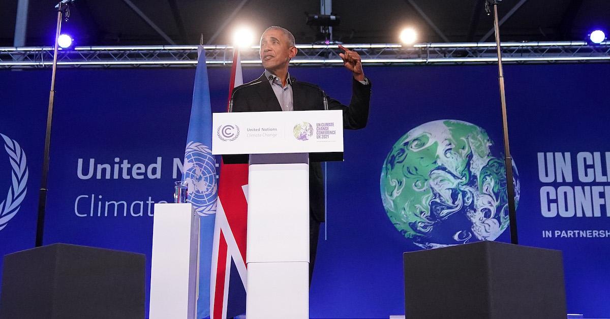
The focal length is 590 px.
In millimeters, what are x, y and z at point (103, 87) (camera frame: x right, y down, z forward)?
(-1837, -657, 5359)

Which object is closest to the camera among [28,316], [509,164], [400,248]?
[28,316]

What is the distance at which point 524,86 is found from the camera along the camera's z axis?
5.26 metres

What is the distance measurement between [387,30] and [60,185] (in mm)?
4047

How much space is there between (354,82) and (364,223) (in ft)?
8.03

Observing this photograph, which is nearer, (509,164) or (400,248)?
(509,164)

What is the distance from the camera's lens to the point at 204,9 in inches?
261

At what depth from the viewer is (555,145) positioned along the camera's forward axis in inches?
202

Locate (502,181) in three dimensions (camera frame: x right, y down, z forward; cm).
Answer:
(170, 19, 504)

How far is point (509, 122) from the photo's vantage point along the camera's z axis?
5.20m

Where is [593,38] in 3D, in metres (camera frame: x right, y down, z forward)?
(2.53, -1.06, 5.13)

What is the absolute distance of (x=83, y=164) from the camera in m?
5.16

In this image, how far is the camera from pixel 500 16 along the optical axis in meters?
6.63

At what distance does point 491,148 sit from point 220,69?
2520mm

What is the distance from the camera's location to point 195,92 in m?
4.73

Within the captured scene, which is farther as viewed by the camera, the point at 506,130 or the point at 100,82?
the point at 100,82

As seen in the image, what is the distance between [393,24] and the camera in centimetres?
690

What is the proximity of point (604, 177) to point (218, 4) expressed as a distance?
4299mm

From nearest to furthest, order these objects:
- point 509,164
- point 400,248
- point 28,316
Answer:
point 28,316, point 509,164, point 400,248

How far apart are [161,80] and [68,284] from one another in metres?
3.63

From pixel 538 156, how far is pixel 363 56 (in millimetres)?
1772

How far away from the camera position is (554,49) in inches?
223
